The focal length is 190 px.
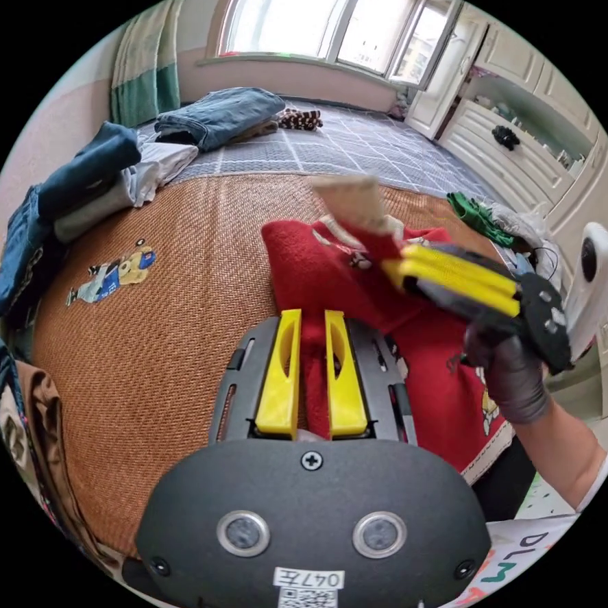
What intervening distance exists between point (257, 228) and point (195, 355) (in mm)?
256

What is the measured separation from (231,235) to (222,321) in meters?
0.17

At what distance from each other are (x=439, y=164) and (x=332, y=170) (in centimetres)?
123.8

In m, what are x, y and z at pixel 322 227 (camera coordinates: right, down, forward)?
(0.034, -0.147, 0.353)

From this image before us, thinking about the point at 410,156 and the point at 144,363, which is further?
the point at 410,156

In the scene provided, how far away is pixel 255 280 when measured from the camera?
11.77 inches

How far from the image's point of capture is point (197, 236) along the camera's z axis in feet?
1.07

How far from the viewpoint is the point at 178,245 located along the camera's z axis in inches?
12.00

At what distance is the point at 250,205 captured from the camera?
391mm

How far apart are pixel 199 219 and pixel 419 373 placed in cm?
48.9

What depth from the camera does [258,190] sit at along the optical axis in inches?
16.68

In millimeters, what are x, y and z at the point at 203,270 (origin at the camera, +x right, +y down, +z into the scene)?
(-166, -56, 293)

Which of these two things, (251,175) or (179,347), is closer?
(179,347)

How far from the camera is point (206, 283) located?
0.28 metres

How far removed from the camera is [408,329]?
10.88 inches

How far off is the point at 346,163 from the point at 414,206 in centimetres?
30.1

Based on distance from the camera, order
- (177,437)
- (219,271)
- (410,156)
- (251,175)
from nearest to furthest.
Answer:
(177,437)
(219,271)
(251,175)
(410,156)

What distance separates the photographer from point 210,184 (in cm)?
40.8

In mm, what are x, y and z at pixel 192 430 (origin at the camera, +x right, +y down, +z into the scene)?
(-136, 148, 179)

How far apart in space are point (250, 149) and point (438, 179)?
100.9 cm

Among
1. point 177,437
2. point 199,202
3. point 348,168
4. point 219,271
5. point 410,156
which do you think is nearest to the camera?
point 177,437

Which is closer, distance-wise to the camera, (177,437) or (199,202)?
(177,437)

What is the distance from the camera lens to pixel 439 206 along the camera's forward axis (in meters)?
0.60
